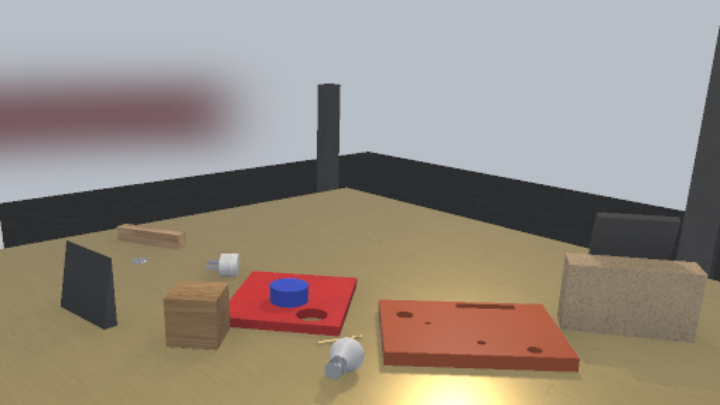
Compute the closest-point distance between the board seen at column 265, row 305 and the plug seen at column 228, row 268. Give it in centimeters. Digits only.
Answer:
2.0
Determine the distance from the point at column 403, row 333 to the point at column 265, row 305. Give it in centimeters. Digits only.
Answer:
16.8
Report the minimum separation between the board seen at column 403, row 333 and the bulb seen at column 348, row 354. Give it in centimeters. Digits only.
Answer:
2.2
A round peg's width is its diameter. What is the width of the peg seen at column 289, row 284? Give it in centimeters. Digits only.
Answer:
4.5
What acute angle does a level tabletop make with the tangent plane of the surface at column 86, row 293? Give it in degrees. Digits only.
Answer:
78
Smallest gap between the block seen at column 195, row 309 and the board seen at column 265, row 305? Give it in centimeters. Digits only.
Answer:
0.5
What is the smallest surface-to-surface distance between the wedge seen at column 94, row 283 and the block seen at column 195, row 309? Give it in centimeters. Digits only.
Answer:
7.1
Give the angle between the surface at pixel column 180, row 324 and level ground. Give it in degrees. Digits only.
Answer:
90
